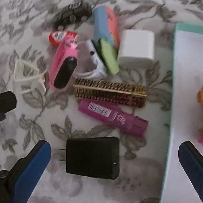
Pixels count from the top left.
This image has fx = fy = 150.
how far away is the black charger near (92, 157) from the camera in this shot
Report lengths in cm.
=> Looks like 13.6 cm.
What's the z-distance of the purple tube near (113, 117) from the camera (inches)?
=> 6.4 in from the camera.
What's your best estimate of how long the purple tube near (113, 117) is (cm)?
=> Probably 8.2 cm.
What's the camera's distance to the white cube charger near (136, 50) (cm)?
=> The camera is 16.6 cm from the white cube charger near (136, 50).
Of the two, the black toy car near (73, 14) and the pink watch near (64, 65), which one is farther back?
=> The black toy car, I'd say.
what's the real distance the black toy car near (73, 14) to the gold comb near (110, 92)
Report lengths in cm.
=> Close to 15.3 cm.
